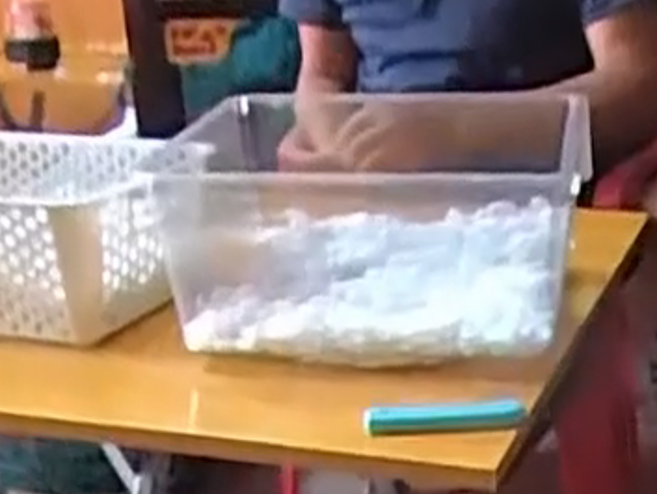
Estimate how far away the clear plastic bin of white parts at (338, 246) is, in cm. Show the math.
Edges: (139, 165), (591, 165)
Actual size ≈ 35.2 cm
Apparent size = 591 − 139 = 452 px
Focal length ≈ 1300 px
Depth = focal length × actual size / apparent size = 1300 × 35.2 / 452 = 101.2 cm
